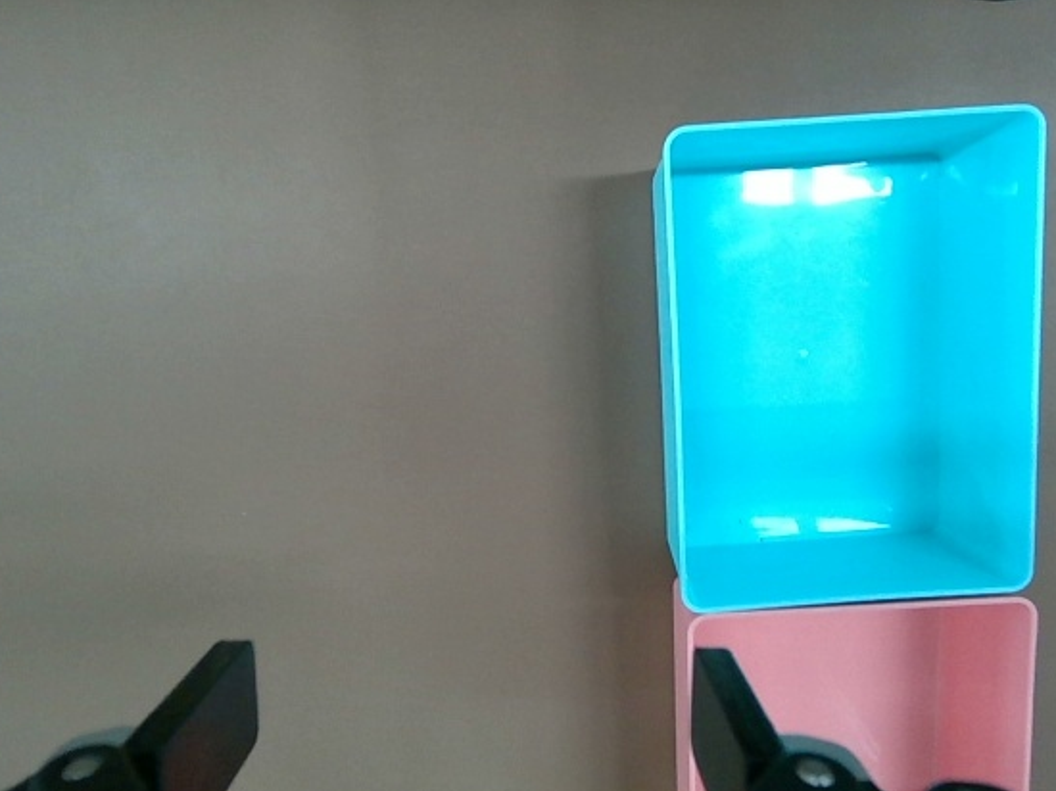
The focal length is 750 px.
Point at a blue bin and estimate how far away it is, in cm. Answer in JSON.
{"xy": [851, 260], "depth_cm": 57.8}
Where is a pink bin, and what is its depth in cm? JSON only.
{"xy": [918, 686], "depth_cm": 61.8}
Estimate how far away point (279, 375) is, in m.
0.588
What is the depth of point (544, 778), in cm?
63.2
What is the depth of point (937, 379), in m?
0.588
